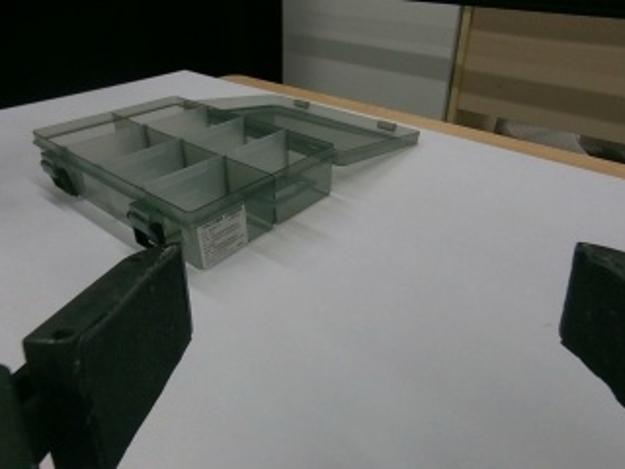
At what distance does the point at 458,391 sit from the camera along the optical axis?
0.18 meters

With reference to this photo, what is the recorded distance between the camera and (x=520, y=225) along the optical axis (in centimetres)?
29.0

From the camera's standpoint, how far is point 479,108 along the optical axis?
4.482ft

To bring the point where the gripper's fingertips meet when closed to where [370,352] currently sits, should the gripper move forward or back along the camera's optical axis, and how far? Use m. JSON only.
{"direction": "forward", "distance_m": 0.088}

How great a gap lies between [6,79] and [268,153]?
78.7cm

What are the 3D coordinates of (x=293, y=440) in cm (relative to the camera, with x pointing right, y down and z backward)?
(-0.7, 8.0, -16.4)

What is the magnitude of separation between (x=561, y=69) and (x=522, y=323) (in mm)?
1233

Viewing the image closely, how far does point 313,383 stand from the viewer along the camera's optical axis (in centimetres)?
18.6

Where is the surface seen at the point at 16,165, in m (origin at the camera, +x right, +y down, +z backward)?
(-0.255, -0.060, -0.379)

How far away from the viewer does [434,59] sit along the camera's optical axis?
135.7cm

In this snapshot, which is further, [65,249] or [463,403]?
[65,249]

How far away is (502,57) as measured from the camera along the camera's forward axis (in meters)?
1.24

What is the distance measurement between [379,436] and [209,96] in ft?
1.60

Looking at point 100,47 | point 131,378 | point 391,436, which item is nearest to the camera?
point 131,378

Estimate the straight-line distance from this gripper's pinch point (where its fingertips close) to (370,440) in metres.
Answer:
0.09

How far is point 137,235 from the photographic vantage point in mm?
263

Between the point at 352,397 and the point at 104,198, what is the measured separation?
214mm

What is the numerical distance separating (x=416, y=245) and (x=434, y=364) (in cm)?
9.6

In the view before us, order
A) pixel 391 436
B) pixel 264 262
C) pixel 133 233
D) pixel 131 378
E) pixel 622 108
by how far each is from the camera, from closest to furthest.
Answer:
pixel 131 378 → pixel 391 436 → pixel 264 262 → pixel 133 233 → pixel 622 108

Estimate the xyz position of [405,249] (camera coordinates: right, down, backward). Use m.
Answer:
(0.060, 0.009, -0.269)

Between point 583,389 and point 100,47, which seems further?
point 100,47

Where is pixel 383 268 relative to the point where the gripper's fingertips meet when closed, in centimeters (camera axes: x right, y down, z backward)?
(2.7, 1.4, -14.1)

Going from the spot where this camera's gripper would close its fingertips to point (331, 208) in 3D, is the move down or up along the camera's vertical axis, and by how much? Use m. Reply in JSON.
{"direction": "up", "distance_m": 0.026}

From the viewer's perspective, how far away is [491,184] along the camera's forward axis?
344mm

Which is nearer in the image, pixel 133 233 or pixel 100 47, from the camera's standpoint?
pixel 133 233

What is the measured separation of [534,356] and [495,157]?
0.24 metres

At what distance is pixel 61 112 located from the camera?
0.50 m
